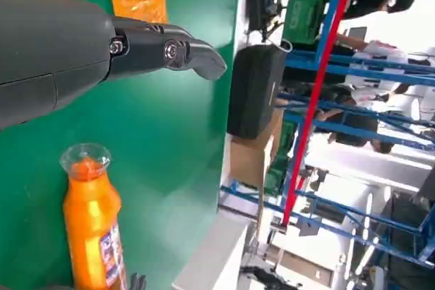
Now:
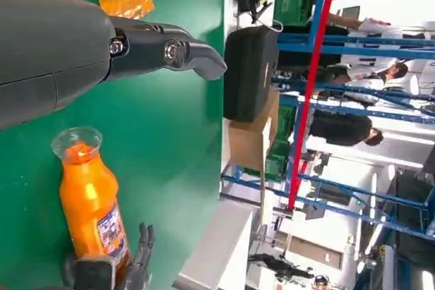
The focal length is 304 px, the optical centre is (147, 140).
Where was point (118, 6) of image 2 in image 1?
hidden
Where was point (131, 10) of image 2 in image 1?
hidden
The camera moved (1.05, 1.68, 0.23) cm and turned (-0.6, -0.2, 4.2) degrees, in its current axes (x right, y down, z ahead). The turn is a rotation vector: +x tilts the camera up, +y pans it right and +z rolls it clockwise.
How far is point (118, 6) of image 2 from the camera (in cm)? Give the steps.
In image 1: hidden, so can't triangulate
Depth ≈ 44.0 cm
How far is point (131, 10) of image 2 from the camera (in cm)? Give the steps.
In image 1: hidden, so can't triangulate
Depth ≈ 46.1 cm
